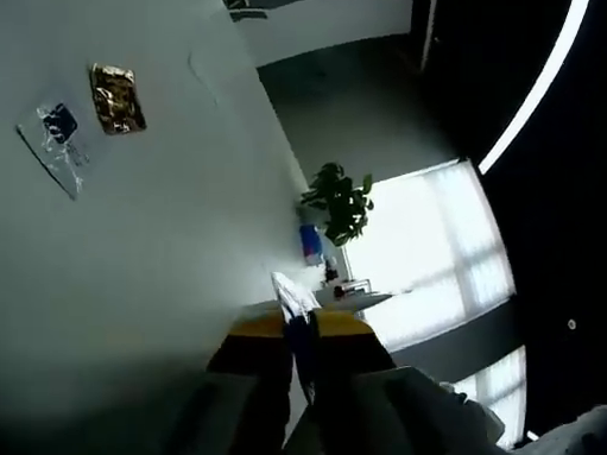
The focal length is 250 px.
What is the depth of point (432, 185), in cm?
263.8
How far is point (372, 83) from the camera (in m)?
3.177
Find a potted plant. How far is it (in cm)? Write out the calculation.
Position in the image: (335, 204)
Edge pixels: (309, 190), (366, 216)
Size in pixels = sqrt((366 - 309)**2 + (216 - 190)**2) = 63 px
Physical size ~ 28.6 cm
Distance from the camera = focal length * physical size / size in pixels = 250 * 28.6 / 63 = 113.5 cm
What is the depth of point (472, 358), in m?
1.813
